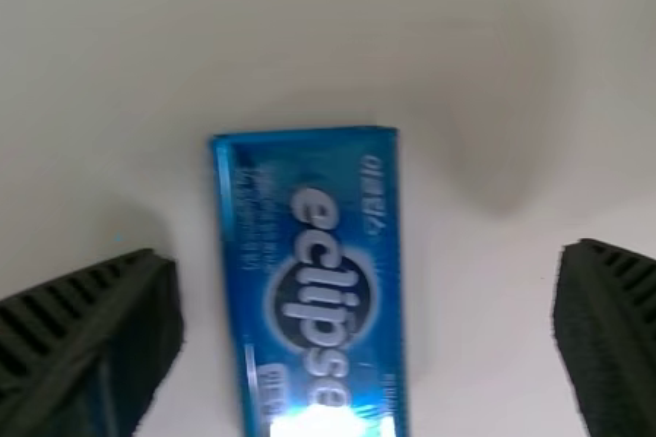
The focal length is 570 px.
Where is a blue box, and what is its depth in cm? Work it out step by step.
Location: (307, 196)
Opposite edges: (229, 312), (401, 296)
Apparent span = sqrt((401 - 229)^2 + (312 - 296)^2) = 173 px
True span ≈ 3.5 cm
Depth = focal length * true span / apparent span = 570 * 3.5 / 173 = 11.5 cm
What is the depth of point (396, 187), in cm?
11.8
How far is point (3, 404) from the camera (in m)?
0.072
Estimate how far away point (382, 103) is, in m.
0.122
